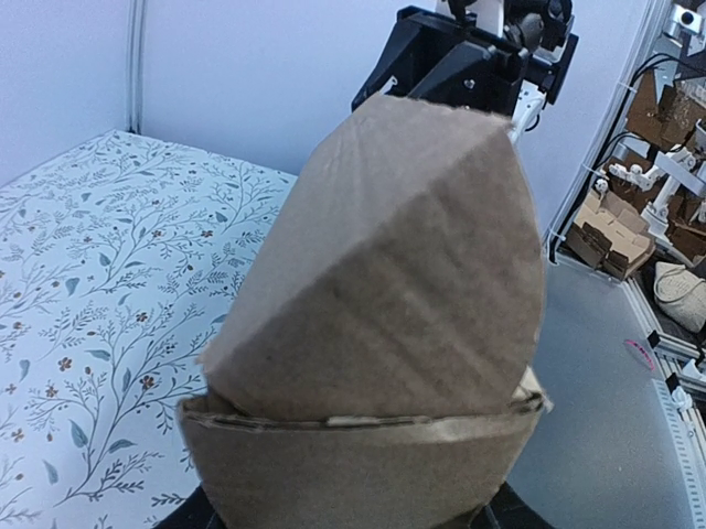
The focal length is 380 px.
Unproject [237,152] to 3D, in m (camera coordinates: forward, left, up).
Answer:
(0.803, 0.254, 0.241)

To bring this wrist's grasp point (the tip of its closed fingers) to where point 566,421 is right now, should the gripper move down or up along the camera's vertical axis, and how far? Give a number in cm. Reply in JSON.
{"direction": "down", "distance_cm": 14.8}

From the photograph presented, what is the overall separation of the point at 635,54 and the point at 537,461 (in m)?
0.689

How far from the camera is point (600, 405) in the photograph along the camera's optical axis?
1.353 ft

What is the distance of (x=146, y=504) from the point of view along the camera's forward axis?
8.93 inches

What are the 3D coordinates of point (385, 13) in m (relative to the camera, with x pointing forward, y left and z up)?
(0.579, -0.064, 0.443)

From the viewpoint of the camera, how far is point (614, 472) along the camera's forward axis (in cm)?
32.6

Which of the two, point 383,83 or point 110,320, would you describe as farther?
point 110,320

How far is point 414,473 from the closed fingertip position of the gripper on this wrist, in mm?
48

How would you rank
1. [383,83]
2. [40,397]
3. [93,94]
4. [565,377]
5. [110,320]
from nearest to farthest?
[383,83], [40,397], [110,320], [565,377], [93,94]

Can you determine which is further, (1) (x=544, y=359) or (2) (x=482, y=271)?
(1) (x=544, y=359)

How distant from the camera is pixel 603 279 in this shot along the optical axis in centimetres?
69.8

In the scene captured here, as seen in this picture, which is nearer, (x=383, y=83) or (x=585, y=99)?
(x=383, y=83)

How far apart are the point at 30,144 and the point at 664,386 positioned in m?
1.248

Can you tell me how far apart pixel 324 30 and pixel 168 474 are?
0.722 meters

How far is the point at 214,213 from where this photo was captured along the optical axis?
1.869 feet

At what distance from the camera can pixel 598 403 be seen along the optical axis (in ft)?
1.356

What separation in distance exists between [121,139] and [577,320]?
999mm

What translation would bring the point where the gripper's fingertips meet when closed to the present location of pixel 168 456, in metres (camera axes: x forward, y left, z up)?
(0.174, 0.156, -0.117)

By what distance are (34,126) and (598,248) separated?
1.190 metres

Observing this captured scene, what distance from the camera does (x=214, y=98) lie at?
744mm

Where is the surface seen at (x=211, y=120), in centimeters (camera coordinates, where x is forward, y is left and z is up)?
(77.5, 31.4, 31.4)

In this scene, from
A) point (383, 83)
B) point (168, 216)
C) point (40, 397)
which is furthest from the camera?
point (168, 216)

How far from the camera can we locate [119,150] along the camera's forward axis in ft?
2.216

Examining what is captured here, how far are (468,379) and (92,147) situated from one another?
88.6 cm

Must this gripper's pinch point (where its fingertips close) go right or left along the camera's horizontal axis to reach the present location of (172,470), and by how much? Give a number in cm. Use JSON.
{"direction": "left", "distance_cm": 14.9}

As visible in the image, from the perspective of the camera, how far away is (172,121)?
0.798 metres
